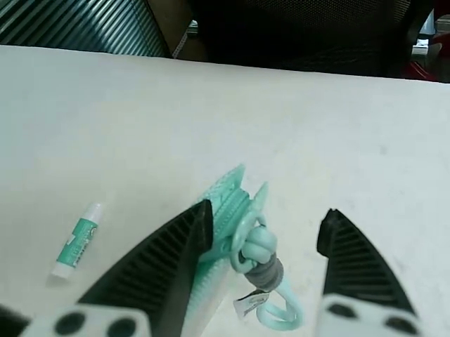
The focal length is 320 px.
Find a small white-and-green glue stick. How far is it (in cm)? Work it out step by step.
Position in the image: (76, 239)
Endpoints: (70, 236), (87, 245)
Size in the image = √((87 - 70)² + (245 - 236)²) = 19 px
Physical size ≈ 1.8 cm
Distance = focal length × physical size / size in the image = 320 × 1.8 / 19 = 30.3 cm
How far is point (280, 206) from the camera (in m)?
0.290
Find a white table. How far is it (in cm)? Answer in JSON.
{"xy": [105, 105], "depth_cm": 36.2}
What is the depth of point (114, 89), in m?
0.368
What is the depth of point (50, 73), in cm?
39.4
